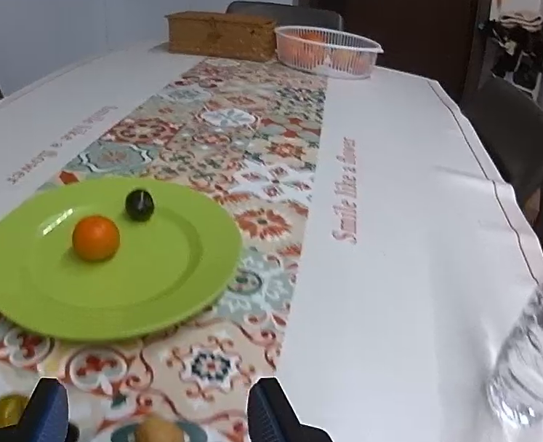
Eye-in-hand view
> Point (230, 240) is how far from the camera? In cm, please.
About 36.9 cm.
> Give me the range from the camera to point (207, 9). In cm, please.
It's about 186.8 cm away.
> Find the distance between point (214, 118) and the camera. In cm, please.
The camera is 66.7 cm from point (214, 118).
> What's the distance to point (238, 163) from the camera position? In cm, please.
53.9 cm, roughly.
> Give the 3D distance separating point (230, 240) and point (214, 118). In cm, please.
Straight line: 34.8 cm.
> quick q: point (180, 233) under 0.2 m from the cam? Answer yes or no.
No
